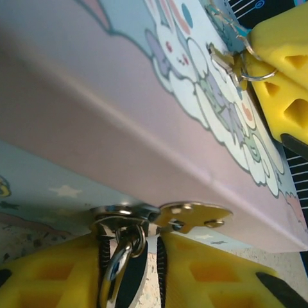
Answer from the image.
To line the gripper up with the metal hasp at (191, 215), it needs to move 1.6 cm to the right.
